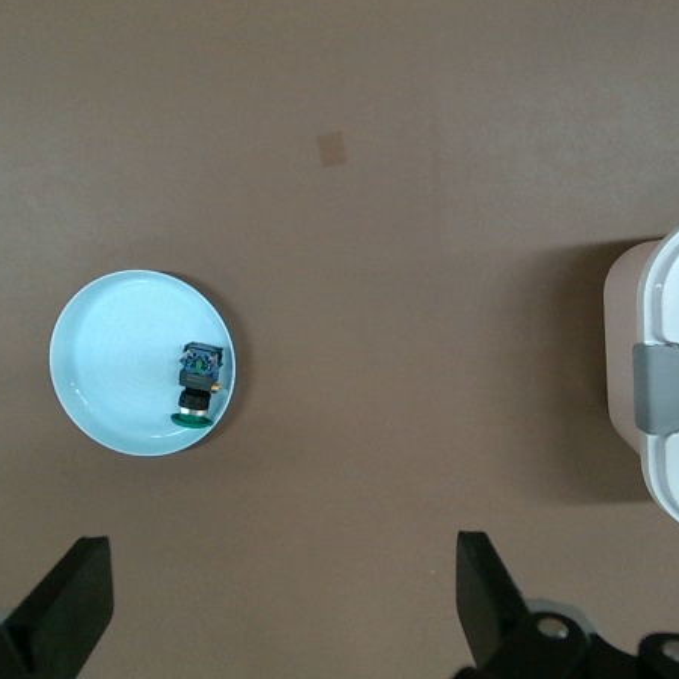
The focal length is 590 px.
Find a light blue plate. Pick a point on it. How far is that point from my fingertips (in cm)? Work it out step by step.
Where the fingertips would meet: pixel (287, 544), depth ≈ 16.4 cm
Light blue plate: pixel (119, 335), depth ≈ 58.0 cm
Forward = object depth - fingertip depth = 58.0 - 16.4 = 41.6 cm
Right of the fingertips ≈ -19.3 cm
Down from the fingertips ≈ -5.0 cm
Total distance = √(forward² + right² + down²) = √(41.6² + (-19.3)² + (-5.0)²) = 46.1 cm
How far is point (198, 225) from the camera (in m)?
0.565
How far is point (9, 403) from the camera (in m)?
0.602
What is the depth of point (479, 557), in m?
0.132
